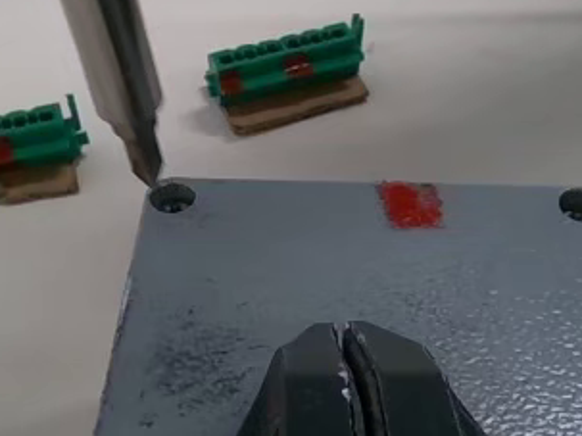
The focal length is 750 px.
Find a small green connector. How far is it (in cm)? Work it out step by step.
Location: (325, 54)
Edge pixels: (206, 84), (362, 42)
Span in pixels = √((362 − 206)² + (84 − 42)²) = 162 px
True span ≈ 4.8 cm
Distance = focal length × true span ÷ span in pixels = 750 × 4.8 ÷ 162 = 22.2 cm
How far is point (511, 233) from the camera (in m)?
0.12
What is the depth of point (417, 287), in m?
0.12
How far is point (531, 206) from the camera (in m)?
0.13
